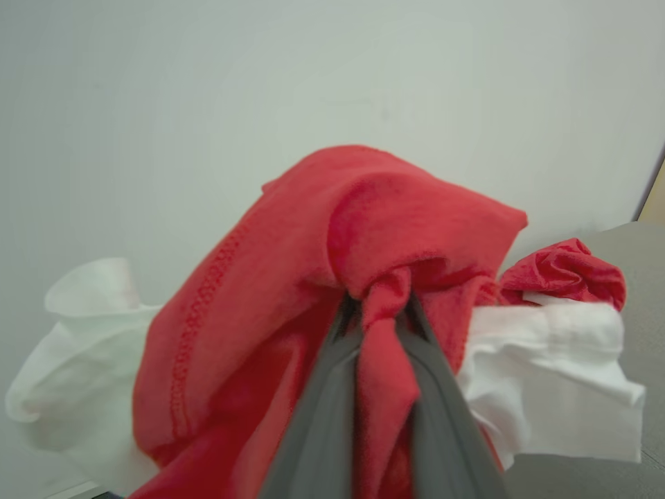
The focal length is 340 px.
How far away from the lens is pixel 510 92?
0.647 metres

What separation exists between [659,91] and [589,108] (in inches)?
18.76

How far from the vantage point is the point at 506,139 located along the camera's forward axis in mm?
695

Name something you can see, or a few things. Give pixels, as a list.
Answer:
- red cloth (370, 229)

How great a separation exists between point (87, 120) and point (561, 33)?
0.831 meters

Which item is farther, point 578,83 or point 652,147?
point 652,147

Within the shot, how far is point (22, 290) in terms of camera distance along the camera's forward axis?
38.9cm

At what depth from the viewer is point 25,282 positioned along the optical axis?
0.389 m

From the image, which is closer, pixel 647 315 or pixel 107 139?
pixel 107 139

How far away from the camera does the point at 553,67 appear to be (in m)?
0.675

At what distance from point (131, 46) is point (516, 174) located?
75.0 centimetres

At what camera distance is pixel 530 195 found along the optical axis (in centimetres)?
82.4

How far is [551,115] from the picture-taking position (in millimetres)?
733

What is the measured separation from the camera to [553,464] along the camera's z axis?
0.363 m

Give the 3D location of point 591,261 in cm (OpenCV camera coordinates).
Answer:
(35.1, 1.6, 41.8)

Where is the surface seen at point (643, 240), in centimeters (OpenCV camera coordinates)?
(71.3, -2.2, 68.8)

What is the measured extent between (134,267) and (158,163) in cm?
13.0

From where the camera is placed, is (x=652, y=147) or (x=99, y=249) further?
(x=652, y=147)
